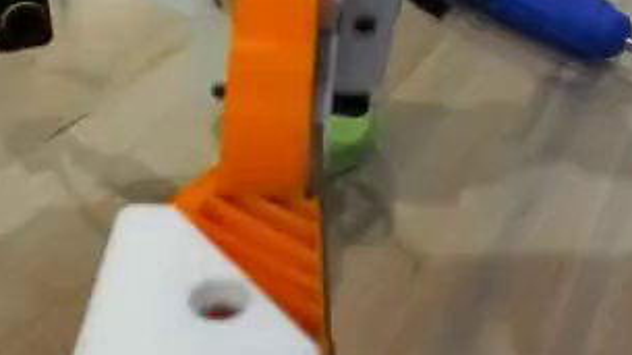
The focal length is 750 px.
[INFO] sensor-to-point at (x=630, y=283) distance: 16 in.
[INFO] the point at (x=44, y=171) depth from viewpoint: 16 in.
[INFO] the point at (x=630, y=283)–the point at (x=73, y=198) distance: 11 in.
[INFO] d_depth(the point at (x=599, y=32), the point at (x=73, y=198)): 5 in.
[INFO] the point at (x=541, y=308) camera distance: 15 in.
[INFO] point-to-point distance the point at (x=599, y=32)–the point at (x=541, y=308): 10 in.
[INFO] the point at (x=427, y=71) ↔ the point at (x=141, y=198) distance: 9 in.
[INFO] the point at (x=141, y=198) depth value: 16 in.
